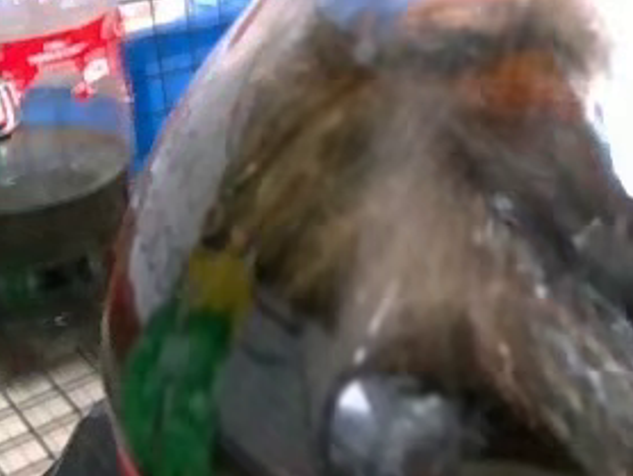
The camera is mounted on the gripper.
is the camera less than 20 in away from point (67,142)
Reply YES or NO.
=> YES
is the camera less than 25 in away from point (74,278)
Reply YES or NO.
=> YES
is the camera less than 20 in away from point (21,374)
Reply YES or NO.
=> YES
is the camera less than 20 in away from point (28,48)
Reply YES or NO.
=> YES
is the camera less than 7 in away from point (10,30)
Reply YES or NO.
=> NO
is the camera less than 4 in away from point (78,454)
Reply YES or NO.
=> YES
